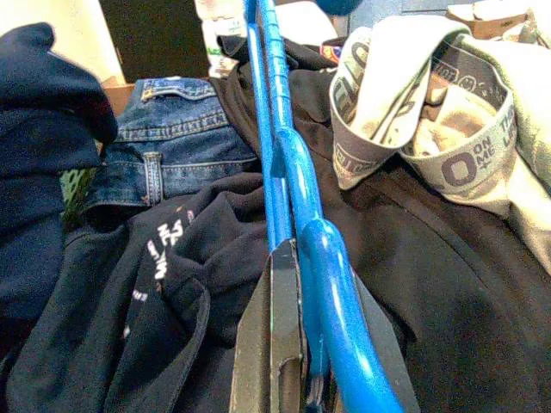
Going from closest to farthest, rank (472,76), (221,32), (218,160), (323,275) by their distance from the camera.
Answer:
(323,275)
(472,76)
(218,160)
(221,32)

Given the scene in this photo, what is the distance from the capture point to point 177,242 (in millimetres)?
194

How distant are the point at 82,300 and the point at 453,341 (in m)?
0.21

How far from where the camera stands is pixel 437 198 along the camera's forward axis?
23.4 centimetres

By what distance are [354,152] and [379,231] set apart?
0.05 m

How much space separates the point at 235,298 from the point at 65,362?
0.335ft

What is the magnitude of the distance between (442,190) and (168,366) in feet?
0.61

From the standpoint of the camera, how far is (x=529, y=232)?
0.695 ft

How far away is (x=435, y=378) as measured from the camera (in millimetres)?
158

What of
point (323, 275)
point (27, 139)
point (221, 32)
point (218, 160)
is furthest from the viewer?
point (221, 32)

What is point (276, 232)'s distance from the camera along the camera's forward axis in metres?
0.13

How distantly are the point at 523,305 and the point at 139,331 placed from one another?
21.4 centimetres

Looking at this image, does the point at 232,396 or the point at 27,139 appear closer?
the point at 232,396

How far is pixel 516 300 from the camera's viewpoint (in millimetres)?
199

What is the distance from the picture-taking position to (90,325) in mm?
213

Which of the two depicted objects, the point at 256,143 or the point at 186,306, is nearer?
the point at 186,306

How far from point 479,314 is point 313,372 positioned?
0.482ft

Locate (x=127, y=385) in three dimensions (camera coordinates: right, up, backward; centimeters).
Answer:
(-7.7, -9.8, -18.6)

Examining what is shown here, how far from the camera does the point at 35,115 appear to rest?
221mm

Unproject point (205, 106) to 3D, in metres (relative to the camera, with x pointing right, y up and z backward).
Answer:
(-0.062, 0.085, -0.317)

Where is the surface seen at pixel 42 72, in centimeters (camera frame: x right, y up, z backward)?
(-14.2, 7.9, -21.7)

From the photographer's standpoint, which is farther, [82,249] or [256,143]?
[256,143]

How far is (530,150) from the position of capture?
0.21 metres
